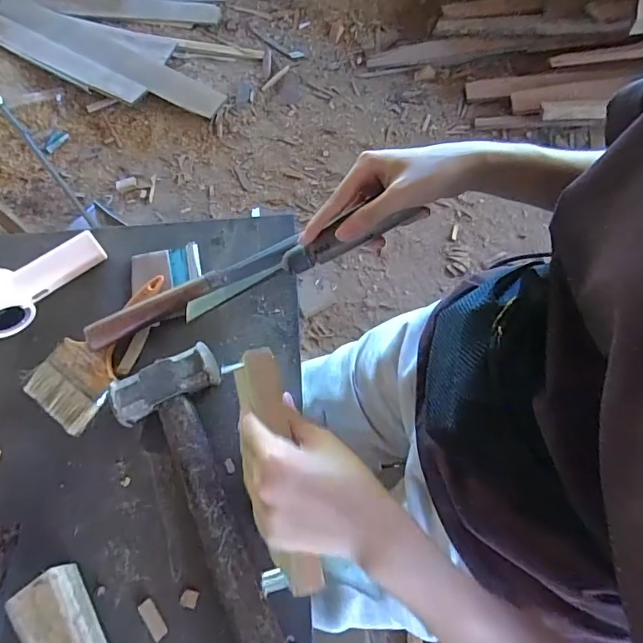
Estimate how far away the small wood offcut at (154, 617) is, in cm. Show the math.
Edge pixels: (142, 601), (162, 638)
Real span across the line of sight ≈ 4.0 cm
Span in the image = √((162 − 142)² + (638 − 601)²) = 42 px
Focal length ≈ 460 px
Depth = focal length × real span / span in the image = 460 × 4.0 / 42 = 43.8 cm
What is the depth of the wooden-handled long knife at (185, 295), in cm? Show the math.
Edge pixels: (85, 341), (297, 239)
Real span across the line of sight ≈ 27.7 cm
Span in the image = √((297 − 85)² + (341 − 239)²) = 235 px
Depth = focal length × real span / span in the image = 460 × 27.7 / 235 = 54.2 cm
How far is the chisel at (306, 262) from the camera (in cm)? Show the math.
Edge pixels: (186, 320), (427, 208)
Real span across the line of sight ≈ 23.6 cm
Span in the image = √((427 − 186)² + (320 − 208)²) = 266 px
Depth = focal length × real span / span in the image = 460 × 23.6 / 266 = 40.8 cm
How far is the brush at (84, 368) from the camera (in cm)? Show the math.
Edge pixels: (162, 276), (40, 407)
Real span across the line of sight ≈ 21.0 cm
Span in the image = √((162 − 40)² + (407 − 276)²) = 179 px
Depth = focal length × real span / span in the image = 460 × 21.0 / 179 = 54.0 cm
